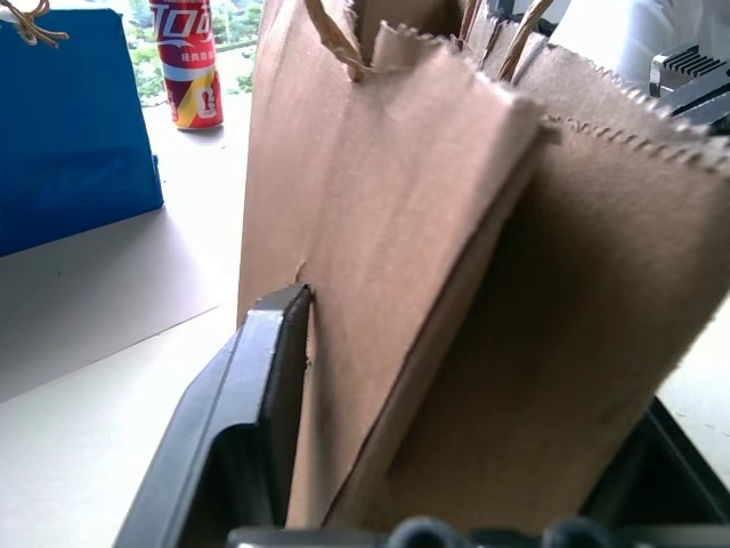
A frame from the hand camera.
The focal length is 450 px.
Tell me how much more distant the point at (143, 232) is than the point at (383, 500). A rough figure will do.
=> Around 232 millimetres, I think.
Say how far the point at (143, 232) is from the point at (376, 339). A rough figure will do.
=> Approximately 281 millimetres.
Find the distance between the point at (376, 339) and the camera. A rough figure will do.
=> 65 millimetres from the camera.
